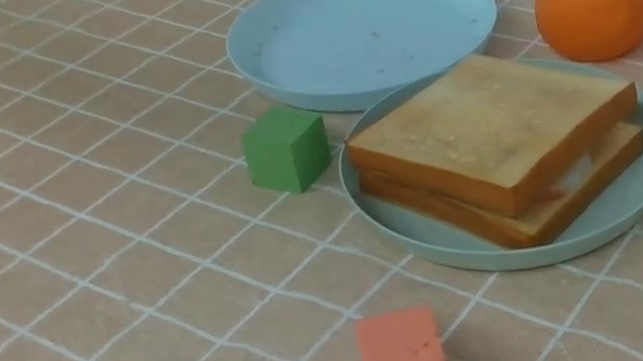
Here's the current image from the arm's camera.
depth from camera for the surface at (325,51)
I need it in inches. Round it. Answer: 27 in
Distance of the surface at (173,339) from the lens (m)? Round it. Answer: 0.49 m
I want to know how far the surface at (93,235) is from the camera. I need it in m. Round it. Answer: 0.57 m
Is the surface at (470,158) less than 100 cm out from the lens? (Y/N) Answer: Y
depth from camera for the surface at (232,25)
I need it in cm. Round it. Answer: 76 cm
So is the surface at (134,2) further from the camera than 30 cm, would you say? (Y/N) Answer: Y
